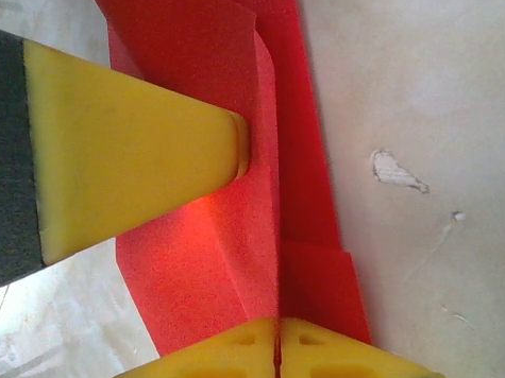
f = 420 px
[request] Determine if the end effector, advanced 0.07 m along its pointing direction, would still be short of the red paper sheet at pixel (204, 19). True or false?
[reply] false
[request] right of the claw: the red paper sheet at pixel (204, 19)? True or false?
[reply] false
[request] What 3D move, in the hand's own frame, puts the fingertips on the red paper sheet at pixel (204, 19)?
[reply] 0.020 m left, 0.063 m up, 0.052 m forward
